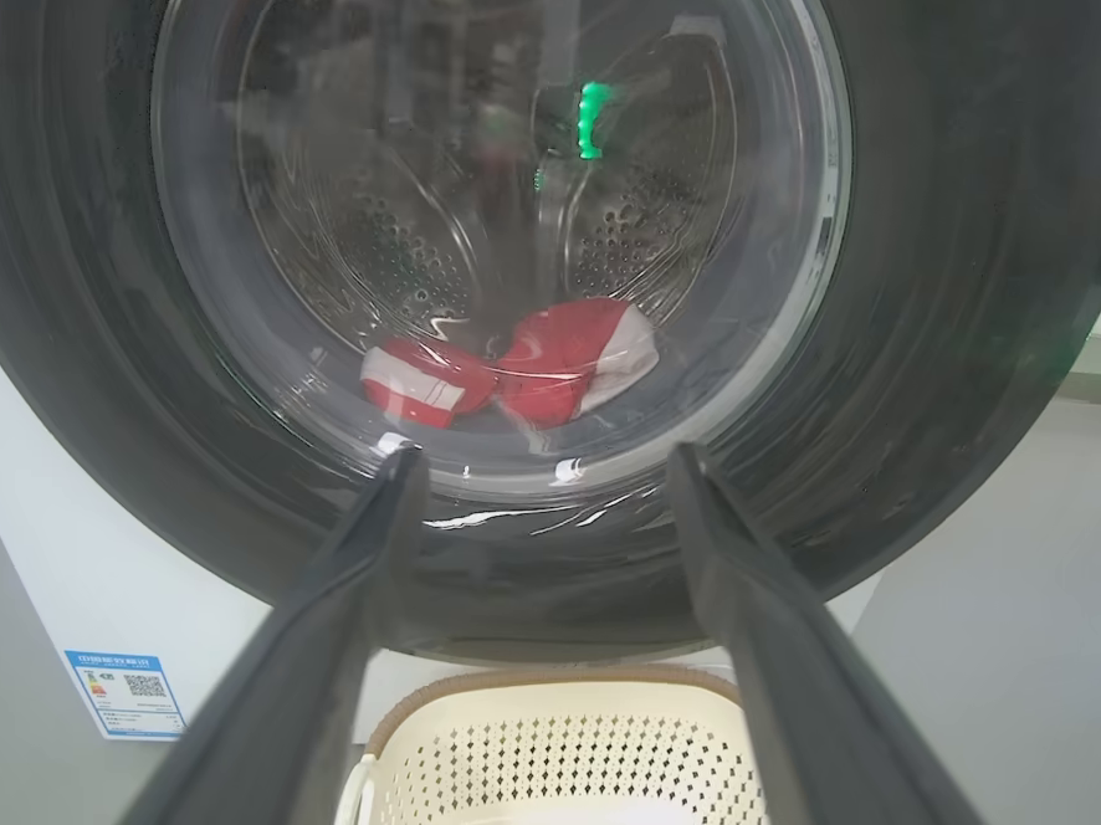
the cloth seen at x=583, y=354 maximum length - 10.9 cm
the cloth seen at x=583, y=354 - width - 7.2 cm
